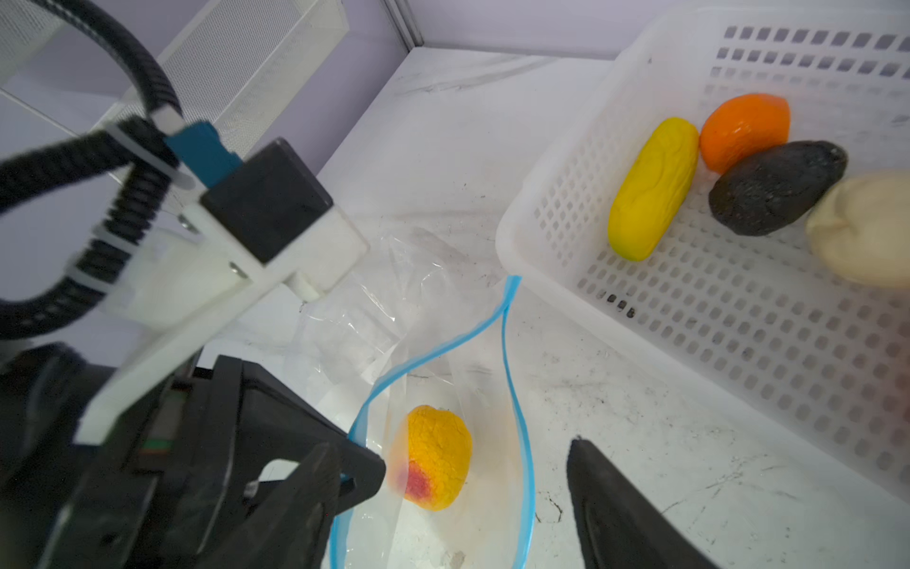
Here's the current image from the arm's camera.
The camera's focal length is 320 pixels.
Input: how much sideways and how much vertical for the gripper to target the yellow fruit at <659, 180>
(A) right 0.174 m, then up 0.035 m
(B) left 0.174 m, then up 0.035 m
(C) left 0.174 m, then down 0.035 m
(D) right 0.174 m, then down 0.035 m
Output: A
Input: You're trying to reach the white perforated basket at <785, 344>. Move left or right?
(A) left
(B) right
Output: B
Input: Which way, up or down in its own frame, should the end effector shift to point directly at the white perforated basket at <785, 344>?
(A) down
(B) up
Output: A
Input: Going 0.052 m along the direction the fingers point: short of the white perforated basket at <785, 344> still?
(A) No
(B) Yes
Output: B
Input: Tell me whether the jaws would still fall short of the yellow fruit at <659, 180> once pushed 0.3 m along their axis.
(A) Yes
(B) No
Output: B
